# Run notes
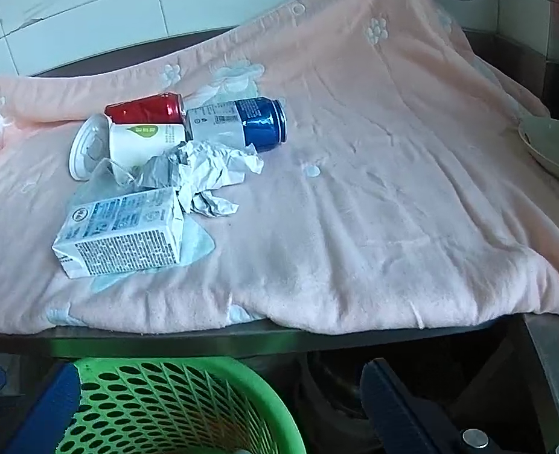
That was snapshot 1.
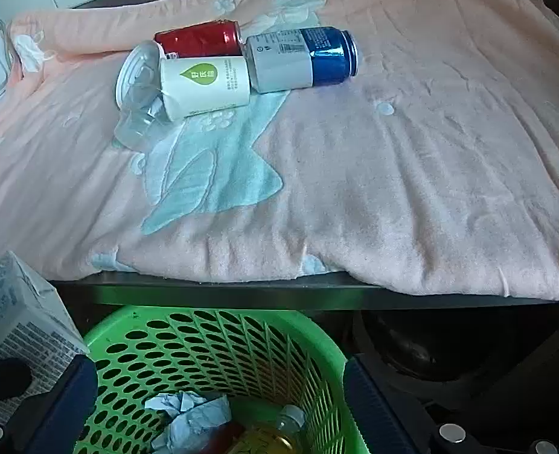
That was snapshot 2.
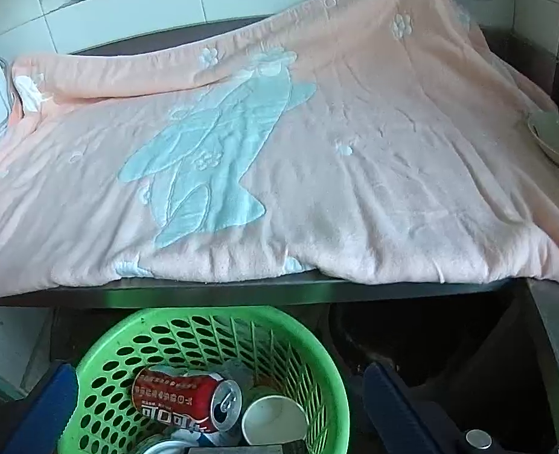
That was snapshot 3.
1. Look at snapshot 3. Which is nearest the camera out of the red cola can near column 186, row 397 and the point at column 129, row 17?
the red cola can near column 186, row 397
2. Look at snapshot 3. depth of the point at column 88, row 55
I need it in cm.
62.9 centimeters
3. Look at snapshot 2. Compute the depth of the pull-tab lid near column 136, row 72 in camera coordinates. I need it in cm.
42.7 centimeters
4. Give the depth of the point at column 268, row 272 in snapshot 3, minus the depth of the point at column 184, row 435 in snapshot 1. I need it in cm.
-10.7 centimeters
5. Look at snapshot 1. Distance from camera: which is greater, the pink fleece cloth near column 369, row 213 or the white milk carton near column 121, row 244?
the pink fleece cloth
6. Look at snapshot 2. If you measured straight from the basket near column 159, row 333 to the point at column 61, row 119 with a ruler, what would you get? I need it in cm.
33.5 centimeters
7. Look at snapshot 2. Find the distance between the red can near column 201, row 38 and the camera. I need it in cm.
41.4 centimeters
